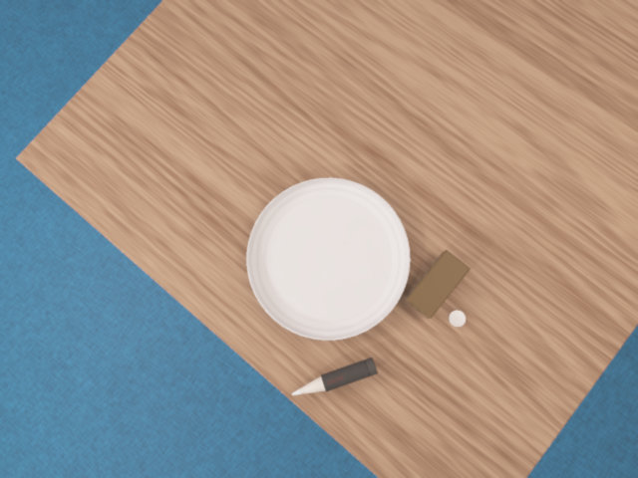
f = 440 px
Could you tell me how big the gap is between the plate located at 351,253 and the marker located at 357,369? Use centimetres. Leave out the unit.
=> 3
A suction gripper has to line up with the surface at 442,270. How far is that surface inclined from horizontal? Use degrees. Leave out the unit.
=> 0
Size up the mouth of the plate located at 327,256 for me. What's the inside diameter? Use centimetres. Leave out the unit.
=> 18
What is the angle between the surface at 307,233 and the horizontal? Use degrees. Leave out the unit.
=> 0
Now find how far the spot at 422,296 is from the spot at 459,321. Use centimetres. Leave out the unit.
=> 6
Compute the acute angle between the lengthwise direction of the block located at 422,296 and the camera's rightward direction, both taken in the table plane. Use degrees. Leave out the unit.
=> 50
